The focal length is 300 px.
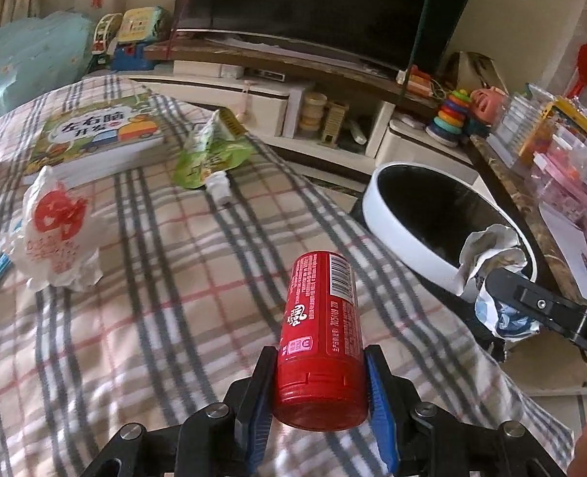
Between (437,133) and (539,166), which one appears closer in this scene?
(539,166)

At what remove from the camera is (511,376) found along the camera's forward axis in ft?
1.842

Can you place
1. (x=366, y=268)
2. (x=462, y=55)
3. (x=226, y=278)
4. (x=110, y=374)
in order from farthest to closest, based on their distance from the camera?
1. (x=462, y=55)
2. (x=366, y=268)
3. (x=226, y=278)
4. (x=110, y=374)

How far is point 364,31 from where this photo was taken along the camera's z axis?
38.81 inches

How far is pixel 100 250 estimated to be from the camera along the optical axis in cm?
19.2

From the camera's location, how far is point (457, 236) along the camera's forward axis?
14.17 inches

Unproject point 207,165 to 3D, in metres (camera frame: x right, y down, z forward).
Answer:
(-0.078, -0.067, 0.256)

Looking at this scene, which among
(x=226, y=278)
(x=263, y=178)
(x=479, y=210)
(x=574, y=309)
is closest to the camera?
(x=574, y=309)

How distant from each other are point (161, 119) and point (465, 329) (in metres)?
0.422

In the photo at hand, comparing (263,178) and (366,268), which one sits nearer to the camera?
(366,268)

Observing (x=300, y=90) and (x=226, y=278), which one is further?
(x=300, y=90)

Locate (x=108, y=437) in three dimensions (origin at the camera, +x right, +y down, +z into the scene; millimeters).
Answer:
(-101, 96, 106)

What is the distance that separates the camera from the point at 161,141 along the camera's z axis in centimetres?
27.6

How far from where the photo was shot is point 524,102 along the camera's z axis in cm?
58.4

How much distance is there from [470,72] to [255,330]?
55.83 inches

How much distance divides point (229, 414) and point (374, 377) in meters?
0.050

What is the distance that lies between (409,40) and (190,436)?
1.328m

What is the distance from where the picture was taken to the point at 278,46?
1.052 meters

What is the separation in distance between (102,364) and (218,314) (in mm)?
80

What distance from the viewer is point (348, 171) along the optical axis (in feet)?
3.994

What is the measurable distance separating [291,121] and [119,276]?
3.596 feet

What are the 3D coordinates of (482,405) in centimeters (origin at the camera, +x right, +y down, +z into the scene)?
(12.8, 11.1, 14.9)

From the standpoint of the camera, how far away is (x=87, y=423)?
4.20 inches
